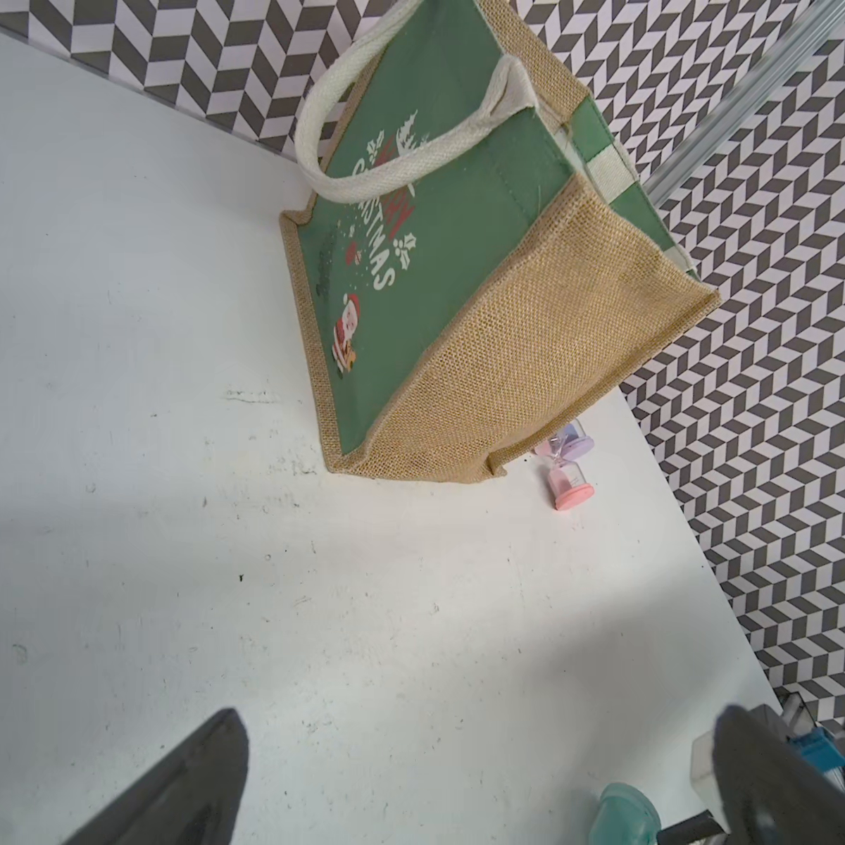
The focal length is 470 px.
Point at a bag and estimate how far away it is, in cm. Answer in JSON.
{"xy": [486, 283], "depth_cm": 24.0}
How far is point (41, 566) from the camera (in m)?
0.217
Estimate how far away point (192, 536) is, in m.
0.263
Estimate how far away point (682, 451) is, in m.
0.745
